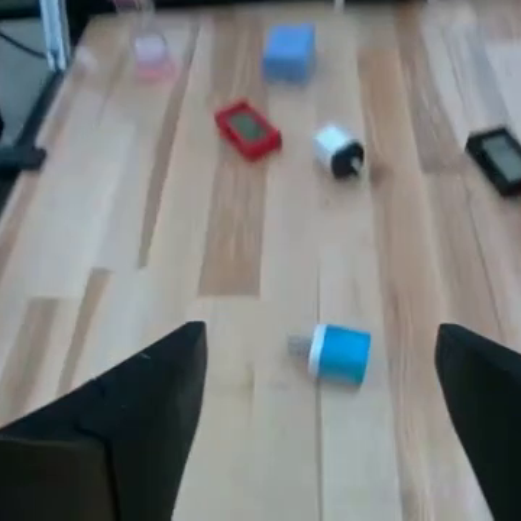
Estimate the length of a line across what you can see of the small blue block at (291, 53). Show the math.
True span ≈ 5.1 cm
Edges: (264, 53), (314, 53)
Apparent span = 314 − 264 = 50 px
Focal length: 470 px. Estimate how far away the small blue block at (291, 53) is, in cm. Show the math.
Distance = focal length × true span / apparent span = 470 × 5.1 / 50 = 47.9 cm
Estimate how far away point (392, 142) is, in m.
0.42
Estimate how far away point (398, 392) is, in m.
0.30
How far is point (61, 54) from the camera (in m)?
0.52
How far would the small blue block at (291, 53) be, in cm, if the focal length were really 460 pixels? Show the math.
Distance = focal length × true span / apparent span = 460 × 5.1 / 50 = 46.9 cm
